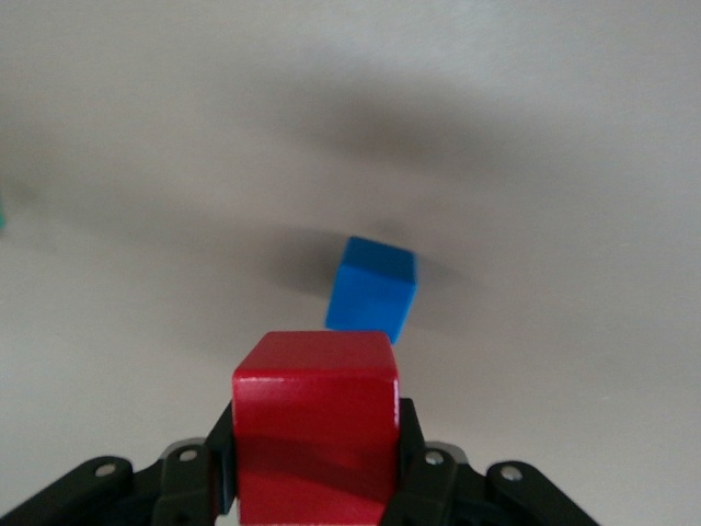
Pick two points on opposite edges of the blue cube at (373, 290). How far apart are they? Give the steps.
True size ≈ 5.0 cm
Edges: (334, 280), (413, 300)
Size in pixels = √((413 − 334)² + (300 − 280)²) = 81 px
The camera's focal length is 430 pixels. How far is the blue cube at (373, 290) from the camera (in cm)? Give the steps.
Depth = focal length × true size / size in pixels = 430 × 5.0 / 81 = 26.5 cm
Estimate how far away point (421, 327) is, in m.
0.324
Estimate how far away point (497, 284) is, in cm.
30.3
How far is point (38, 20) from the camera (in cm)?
26.1
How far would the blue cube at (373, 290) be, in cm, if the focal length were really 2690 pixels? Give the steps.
Depth = focal length × true size / size in pixels = 2690 × 5.0 / 81 = 166.0 cm
